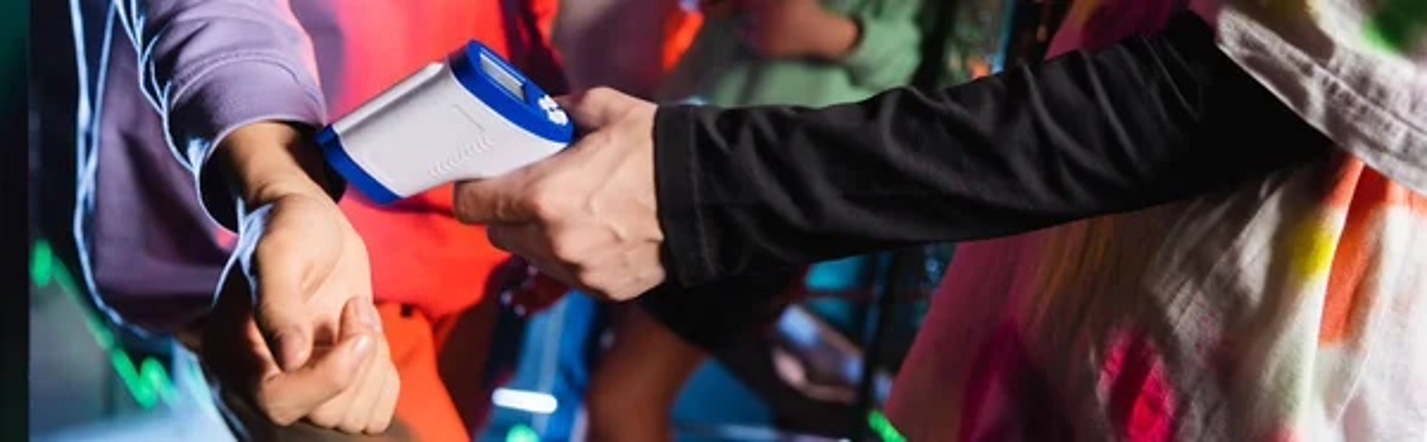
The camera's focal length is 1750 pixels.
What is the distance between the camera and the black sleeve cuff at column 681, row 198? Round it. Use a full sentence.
The distance between the lens and the black sleeve cuff at column 681, row 198 is 93 cm.
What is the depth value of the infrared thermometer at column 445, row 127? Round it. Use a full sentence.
The camera depth at the infrared thermometer at column 445, row 127 is 97 cm.
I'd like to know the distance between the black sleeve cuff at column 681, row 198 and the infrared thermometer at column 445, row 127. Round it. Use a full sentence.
The distance separating the black sleeve cuff at column 681, row 198 and the infrared thermometer at column 445, row 127 is roughly 14 cm.
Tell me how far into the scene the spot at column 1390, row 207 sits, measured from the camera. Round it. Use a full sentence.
The estimated depth of the spot at column 1390, row 207 from the camera is 96 cm.
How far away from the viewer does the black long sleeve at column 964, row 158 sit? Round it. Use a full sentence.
The range from the camera to the black long sleeve at column 964, row 158 is 92 cm.
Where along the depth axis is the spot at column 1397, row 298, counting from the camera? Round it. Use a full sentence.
From the viewpoint of this photo, the spot at column 1397, row 298 is 98 cm away.
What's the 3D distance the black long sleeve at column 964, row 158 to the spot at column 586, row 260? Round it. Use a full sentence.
The real-world distance between the black long sleeve at column 964, row 158 and the spot at column 586, row 260 is approximately 21 cm.
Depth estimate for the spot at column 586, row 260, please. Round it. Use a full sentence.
Looking through the camera, the spot at column 586, row 260 is about 96 cm away.
